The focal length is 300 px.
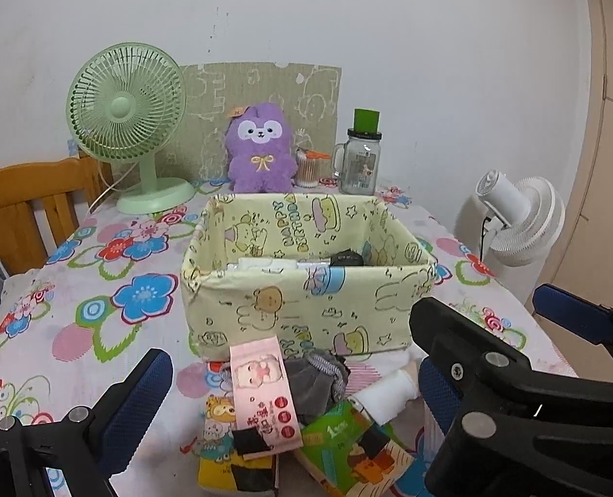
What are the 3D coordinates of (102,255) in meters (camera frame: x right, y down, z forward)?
(-0.307, 0.005, 0.375)

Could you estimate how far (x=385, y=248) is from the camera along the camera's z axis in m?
0.300

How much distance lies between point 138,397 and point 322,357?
15.6 centimetres

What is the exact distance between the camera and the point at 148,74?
0.362 meters

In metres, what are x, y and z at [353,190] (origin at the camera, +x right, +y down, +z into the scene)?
(0.099, -0.122, 0.616)

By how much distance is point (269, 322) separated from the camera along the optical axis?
8.47 inches

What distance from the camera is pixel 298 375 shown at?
202mm

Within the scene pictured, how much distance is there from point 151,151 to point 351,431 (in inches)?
19.92

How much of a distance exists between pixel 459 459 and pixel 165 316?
30.2 cm

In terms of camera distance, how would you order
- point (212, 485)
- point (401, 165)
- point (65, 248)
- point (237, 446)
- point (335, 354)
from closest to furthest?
point (212, 485) < point (237, 446) < point (335, 354) < point (65, 248) < point (401, 165)

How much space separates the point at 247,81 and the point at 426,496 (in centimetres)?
73.7

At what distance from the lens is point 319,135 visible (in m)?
0.681

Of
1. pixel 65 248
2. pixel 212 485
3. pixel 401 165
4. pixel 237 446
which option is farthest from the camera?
pixel 401 165

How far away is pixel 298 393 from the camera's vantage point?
7.46 inches

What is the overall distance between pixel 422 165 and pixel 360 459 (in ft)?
2.519

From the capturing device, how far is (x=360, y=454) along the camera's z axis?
0.507 feet

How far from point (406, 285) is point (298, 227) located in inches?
6.27

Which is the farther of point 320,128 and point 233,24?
point 320,128

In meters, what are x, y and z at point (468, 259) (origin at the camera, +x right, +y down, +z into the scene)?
(0.261, 0.014, 0.429)

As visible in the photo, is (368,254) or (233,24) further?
(233,24)

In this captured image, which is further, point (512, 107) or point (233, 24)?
point (512, 107)

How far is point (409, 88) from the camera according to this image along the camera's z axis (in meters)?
0.650

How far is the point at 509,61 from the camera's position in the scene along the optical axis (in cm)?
62.2
